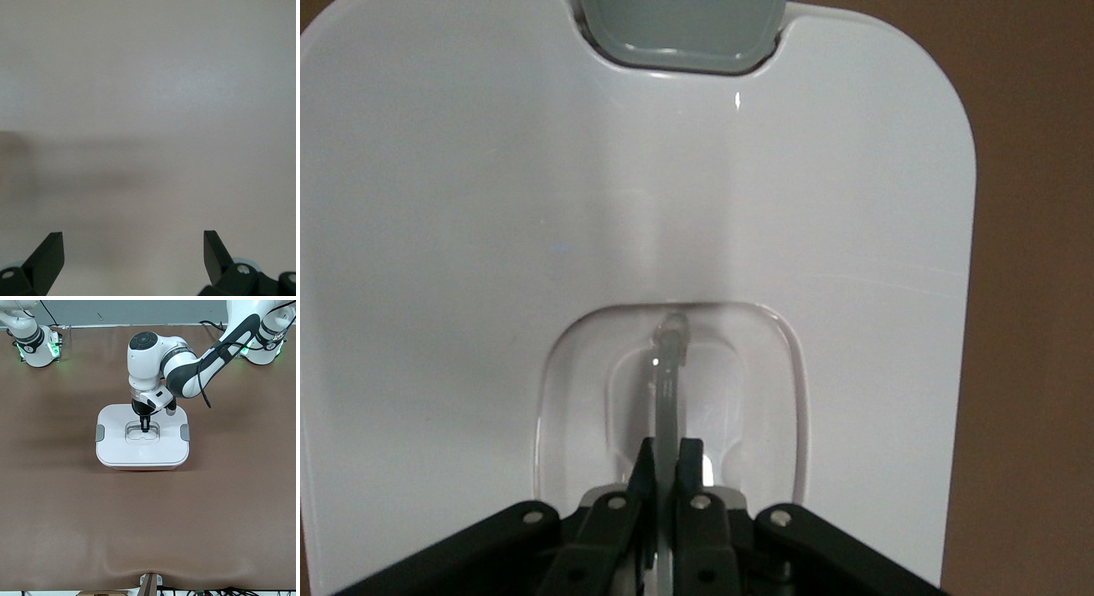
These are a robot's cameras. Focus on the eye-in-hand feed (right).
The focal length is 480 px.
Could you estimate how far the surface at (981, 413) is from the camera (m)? 0.396 meters
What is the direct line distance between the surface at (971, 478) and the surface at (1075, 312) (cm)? 16.5 centimeters
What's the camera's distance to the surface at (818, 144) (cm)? 16.9 centimeters
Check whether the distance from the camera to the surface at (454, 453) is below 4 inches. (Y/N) N
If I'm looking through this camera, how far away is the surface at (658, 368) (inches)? 6.2 inches
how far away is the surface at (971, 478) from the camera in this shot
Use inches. 16.0 inches
